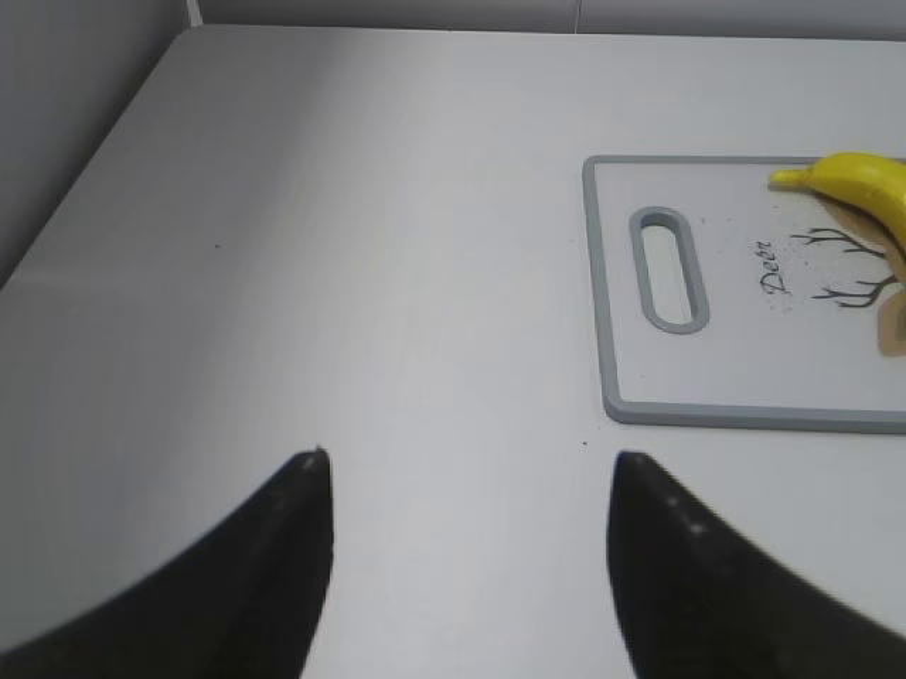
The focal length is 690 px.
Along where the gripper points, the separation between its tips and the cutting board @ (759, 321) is 29.5 centimeters.
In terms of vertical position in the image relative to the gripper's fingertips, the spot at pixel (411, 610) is further down.
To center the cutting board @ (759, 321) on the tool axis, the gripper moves 17.9 centimeters to the right and 7.7 centimeters down.
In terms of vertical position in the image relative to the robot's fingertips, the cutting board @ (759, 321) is further up.
